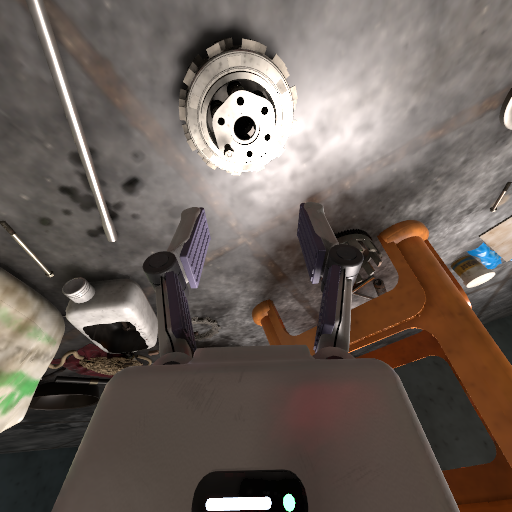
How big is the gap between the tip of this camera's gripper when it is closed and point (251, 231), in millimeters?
242

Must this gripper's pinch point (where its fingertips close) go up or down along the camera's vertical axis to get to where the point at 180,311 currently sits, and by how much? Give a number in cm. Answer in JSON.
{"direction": "down", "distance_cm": 3.5}

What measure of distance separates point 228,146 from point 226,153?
1.2cm

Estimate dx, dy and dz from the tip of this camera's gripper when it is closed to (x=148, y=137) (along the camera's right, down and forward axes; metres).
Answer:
(-0.114, -0.114, 0.108)

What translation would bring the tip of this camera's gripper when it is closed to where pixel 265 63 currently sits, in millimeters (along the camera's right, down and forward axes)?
(10, -154, 61)

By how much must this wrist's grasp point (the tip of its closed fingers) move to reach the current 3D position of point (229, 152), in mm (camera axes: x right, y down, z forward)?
(-23, -83, 75)

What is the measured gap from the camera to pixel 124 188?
0.28 metres

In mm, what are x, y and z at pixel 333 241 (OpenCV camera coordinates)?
(37, -7, 108)

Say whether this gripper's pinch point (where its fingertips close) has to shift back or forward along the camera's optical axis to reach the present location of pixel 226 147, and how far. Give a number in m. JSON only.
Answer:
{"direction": "forward", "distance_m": 0.081}

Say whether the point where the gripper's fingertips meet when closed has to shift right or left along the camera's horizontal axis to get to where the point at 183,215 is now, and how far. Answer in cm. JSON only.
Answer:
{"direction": "left", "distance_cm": 4.0}

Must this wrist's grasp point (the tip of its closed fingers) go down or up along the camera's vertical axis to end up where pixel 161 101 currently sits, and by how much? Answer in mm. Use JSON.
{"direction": "up", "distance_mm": 139}

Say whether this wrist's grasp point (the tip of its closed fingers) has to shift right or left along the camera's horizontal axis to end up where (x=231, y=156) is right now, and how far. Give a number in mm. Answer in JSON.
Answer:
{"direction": "left", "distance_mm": 21}

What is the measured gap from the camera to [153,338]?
0.47m

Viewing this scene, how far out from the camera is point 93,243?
1.087 feet

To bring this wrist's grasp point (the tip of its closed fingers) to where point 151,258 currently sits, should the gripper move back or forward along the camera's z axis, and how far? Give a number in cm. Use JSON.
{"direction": "back", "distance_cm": 3.4}

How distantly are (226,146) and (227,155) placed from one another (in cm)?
1.2

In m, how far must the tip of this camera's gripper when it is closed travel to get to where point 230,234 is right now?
0.24

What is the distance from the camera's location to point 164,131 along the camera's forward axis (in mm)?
243

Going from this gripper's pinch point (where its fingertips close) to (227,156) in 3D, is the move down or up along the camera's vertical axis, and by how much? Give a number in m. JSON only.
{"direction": "up", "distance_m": 0.080}
